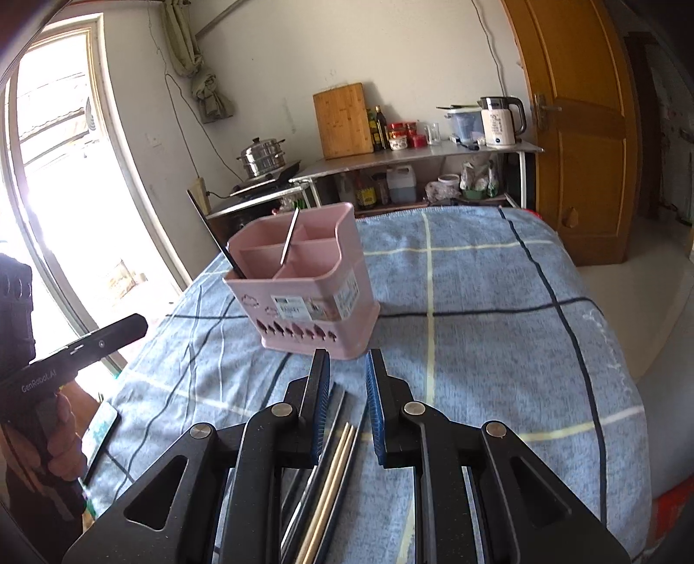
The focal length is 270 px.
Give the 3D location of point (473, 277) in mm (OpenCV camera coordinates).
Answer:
(172, -19, 331)

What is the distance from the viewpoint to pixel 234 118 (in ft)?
4.701

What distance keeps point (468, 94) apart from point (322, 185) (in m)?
1.010

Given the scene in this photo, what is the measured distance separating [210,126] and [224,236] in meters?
0.789

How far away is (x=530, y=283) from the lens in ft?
0.945

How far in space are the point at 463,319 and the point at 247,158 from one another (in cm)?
144.7

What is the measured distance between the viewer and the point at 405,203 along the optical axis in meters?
1.459

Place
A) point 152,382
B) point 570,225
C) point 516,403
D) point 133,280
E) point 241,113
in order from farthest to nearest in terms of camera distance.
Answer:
point 133,280, point 241,113, point 570,225, point 152,382, point 516,403

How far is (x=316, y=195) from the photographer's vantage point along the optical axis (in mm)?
1243

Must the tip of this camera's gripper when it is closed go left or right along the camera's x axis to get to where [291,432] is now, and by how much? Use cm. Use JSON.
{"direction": "left", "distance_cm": 1.7}

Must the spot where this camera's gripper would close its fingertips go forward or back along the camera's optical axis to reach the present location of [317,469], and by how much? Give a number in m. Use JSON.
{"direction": "forward", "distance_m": 0.062}

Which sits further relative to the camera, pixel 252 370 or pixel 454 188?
pixel 454 188

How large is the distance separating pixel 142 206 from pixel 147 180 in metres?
0.144

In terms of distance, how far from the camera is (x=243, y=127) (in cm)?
147.4

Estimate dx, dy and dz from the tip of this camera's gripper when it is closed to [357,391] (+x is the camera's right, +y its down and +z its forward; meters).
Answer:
(0.011, 0.061, 0.121)

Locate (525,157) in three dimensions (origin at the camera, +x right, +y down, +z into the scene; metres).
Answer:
(0.880, -0.651, 0.959)

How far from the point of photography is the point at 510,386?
7.78 inches

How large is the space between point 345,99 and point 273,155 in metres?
0.531

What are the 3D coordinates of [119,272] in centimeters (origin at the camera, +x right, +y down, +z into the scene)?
(-334.6, -27.7, 290.5)

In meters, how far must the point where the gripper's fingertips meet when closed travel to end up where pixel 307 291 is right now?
0.125

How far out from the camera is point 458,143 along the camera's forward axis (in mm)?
1128

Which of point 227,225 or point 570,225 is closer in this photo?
point 570,225

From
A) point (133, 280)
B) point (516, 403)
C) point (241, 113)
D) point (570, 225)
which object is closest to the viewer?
point (516, 403)

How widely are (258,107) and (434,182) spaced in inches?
48.06

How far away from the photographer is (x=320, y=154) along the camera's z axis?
59.98 inches

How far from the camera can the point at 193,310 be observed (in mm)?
470

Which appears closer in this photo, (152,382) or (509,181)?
(152,382)
